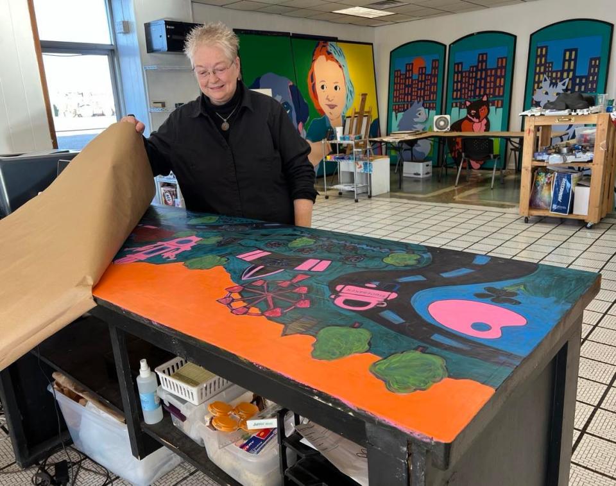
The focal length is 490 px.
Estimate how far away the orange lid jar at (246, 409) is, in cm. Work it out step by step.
Opposite edges: (233, 411), (259, 411)
Actual size ≈ 7.8 cm
Size in the image = 259 - 233 = 26 px
Distance = focal length × actual size / size in the image = 490 × 7.8 / 26 = 147.0 cm
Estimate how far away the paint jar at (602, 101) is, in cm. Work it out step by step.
Opposite edges: (602, 93), (601, 112)
Actual size ≈ 19.4 cm
Size in the image = √((602 - 601)² + (112 - 93)²) = 19 px
Distance = focal length × actual size / size in the image = 490 × 19.4 / 19 = 500.3 cm
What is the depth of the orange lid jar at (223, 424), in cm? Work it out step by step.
Opposite edges: (211, 423), (239, 423)
Actual size ≈ 7.7 cm
Size in the image = 239 - 211 = 28 px
Distance = focal length × actual size / size in the image = 490 × 7.7 / 28 = 134.8 cm
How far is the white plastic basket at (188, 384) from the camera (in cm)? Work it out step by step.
Opposite edges: (156, 367), (216, 395)
Actual size ≈ 19.9 cm
Size in the image = √((216 - 156)² + (395 - 367)²) = 66 px
Distance = focal length × actual size / size in the image = 490 × 19.9 / 66 = 147.7 cm
